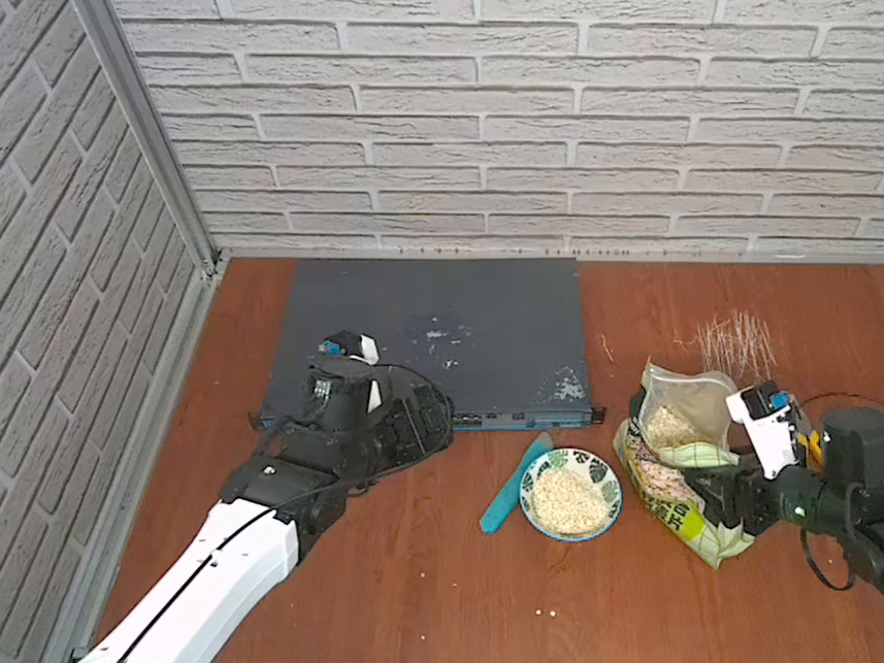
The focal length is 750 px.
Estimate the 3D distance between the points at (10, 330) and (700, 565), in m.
0.822
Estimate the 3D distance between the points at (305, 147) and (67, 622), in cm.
69.8
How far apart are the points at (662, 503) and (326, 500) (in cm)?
45.1
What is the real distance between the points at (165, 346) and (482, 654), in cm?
68.7
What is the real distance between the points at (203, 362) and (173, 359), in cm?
8.6
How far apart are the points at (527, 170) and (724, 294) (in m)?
0.368
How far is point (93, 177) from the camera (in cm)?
94.9
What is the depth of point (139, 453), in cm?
105.3
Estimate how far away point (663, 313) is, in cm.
115.9
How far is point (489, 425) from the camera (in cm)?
102.3
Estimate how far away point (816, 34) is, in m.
0.973
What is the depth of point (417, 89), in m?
1.033
